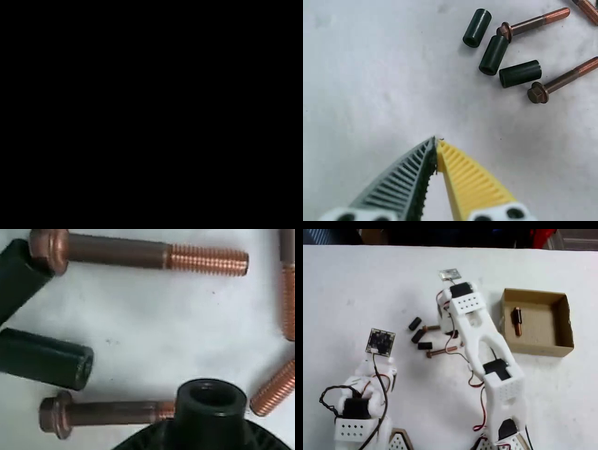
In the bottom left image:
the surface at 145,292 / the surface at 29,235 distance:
4.4 cm
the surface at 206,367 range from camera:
17.0 cm
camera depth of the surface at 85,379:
17.1 cm
